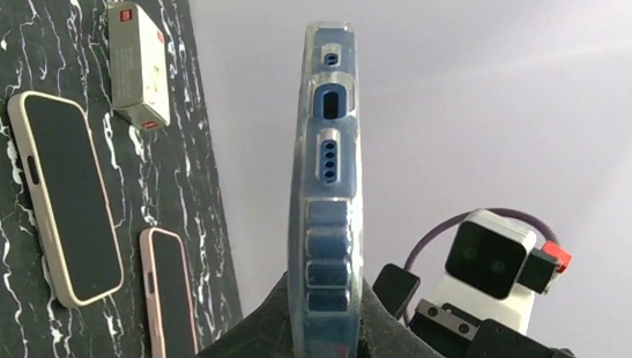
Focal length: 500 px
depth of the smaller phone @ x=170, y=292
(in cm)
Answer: 48.5 centimeters.
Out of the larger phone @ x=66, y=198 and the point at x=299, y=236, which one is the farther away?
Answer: The larger phone @ x=66, y=198.
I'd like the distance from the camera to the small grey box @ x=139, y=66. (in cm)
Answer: 48.8 centimeters.
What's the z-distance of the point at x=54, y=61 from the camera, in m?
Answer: 0.405 meters.
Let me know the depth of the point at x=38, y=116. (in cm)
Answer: 35.2 centimeters.
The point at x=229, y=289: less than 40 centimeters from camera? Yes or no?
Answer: No.
